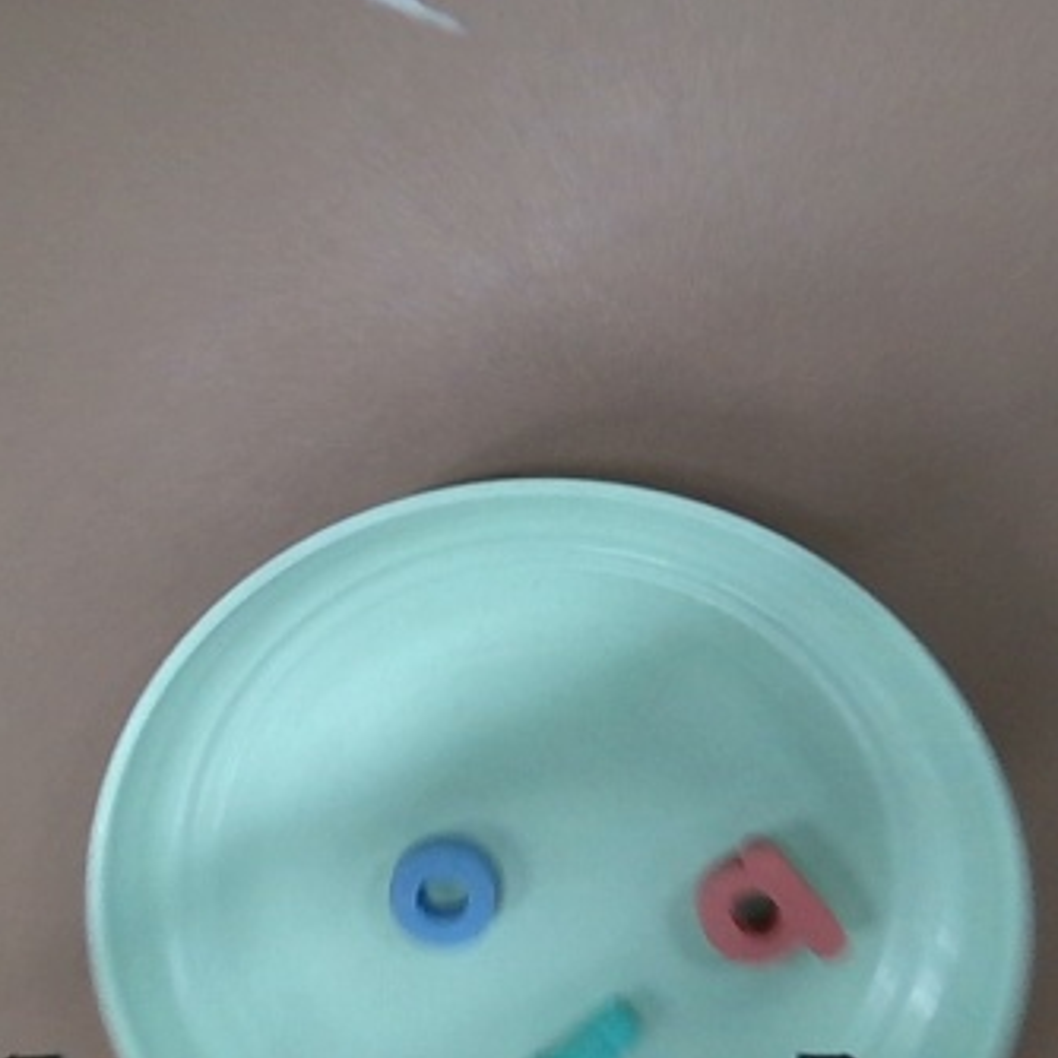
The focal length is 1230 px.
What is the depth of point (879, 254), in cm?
24.4
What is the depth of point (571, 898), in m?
0.274
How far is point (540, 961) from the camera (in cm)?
27.7
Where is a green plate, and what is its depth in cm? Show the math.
Location: (600, 682)
Edges: (90, 910), (1027, 910)
Apparent size = 1027 - 90 = 937 px
True size ~ 19.5 cm
Depth = focal length * true size / apparent size = 1230 * 19.5 / 937 = 25.6 cm
